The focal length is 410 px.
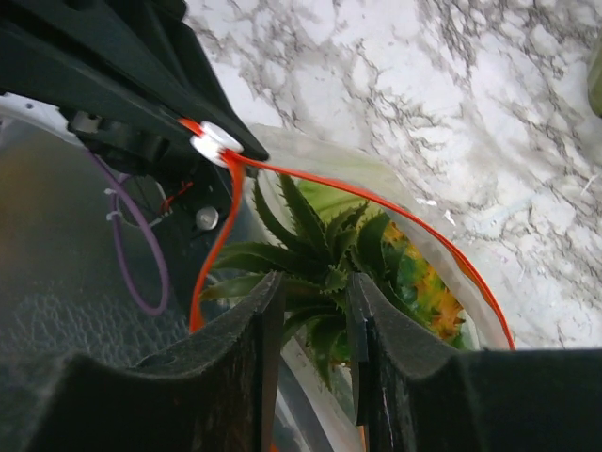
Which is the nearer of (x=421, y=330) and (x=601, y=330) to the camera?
(x=421, y=330)

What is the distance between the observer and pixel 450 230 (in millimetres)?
399

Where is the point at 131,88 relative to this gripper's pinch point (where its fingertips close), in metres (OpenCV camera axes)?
(-0.066, -0.068, 0.001)

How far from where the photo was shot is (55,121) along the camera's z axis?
0.388 m

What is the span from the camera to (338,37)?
49.8 centimetres

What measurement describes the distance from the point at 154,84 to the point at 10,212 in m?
0.594

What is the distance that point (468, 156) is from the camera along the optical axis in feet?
1.343

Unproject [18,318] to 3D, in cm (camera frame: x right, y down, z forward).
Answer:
(-37.0, 12.2, 56.4)

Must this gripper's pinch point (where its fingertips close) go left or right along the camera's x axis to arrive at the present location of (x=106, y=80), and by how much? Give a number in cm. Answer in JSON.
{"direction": "left", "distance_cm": 7.3}

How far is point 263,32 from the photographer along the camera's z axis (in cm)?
53.9

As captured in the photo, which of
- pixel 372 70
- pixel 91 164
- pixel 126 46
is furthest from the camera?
pixel 91 164

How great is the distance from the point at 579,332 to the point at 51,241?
2.078 ft

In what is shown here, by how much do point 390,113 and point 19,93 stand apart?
1.227 ft

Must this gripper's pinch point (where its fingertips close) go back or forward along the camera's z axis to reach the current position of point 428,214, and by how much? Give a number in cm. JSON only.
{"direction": "forward", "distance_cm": 26.0}

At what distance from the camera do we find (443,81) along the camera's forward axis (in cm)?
43.8

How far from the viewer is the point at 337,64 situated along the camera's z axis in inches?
19.28

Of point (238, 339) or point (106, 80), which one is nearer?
point (238, 339)

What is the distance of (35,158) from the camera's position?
626 mm

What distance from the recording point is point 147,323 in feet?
1.614

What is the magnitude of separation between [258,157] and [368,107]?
1.077ft

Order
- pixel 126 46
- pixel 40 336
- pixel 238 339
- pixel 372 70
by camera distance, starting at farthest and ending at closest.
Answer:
pixel 40 336 → pixel 372 70 → pixel 126 46 → pixel 238 339

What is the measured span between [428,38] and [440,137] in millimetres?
126

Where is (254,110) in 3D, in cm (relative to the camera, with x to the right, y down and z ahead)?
(-5.7, -14.3, 51.5)

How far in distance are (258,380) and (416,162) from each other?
0.373m

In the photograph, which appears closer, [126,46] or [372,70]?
[126,46]

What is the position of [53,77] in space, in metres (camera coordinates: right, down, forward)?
(-0.081, -0.049, 0.141)

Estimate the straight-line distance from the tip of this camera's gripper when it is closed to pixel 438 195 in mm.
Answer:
300
